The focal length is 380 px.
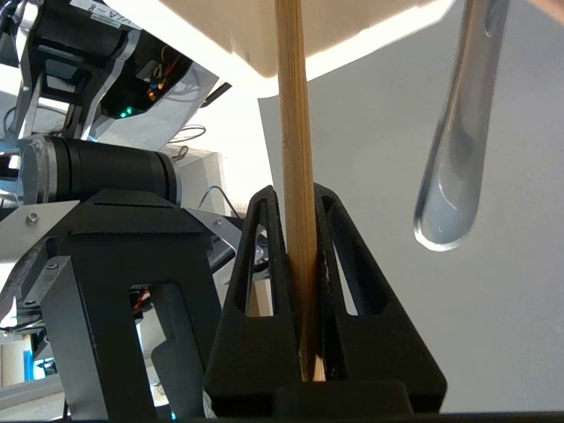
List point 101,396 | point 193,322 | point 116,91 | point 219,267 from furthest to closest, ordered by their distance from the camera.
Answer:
point 116,91, point 219,267, point 193,322, point 101,396

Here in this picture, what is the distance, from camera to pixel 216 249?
50.2cm

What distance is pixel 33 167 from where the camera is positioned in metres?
0.414

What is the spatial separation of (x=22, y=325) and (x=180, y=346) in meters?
0.204

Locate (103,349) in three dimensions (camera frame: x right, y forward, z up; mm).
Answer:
(-159, 325, -123)

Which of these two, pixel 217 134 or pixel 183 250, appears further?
pixel 217 134

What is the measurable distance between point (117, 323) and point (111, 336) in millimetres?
14

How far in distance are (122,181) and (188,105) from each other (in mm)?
349

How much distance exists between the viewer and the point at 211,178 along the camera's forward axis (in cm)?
172.4

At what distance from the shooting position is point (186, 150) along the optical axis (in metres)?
1.604

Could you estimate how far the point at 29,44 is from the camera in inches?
22.62

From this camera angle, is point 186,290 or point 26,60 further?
point 26,60

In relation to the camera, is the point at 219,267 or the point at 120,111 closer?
the point at 219,267

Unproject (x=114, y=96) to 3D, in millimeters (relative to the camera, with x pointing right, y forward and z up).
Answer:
(-339, 750, 234)

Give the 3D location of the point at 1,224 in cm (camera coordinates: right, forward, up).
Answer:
(-24.9, 31.9, -1.2)

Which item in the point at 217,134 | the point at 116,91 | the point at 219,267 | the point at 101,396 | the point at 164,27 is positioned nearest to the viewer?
the point at 164,27

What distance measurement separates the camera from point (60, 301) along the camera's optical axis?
37.1 cm

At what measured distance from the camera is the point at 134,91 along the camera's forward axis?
2.491 ft

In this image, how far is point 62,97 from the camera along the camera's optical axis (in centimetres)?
64.7

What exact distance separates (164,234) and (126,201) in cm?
5.8

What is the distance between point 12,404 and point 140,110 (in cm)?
107.5

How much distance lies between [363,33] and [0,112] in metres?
1.240

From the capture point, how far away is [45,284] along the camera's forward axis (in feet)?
1.251
